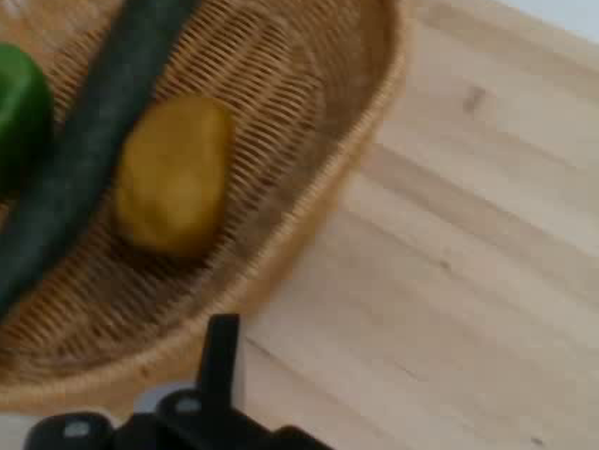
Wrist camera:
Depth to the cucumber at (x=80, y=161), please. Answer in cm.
Approx. 42.0 cm.
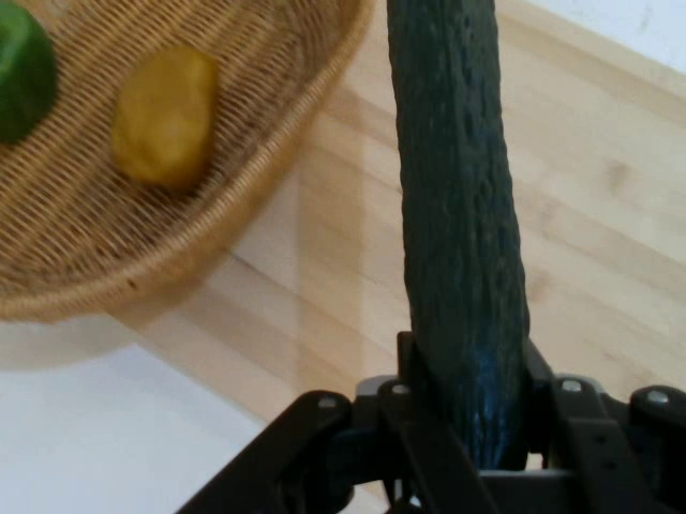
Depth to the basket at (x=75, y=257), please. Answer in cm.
Approx. 38.3 cm.
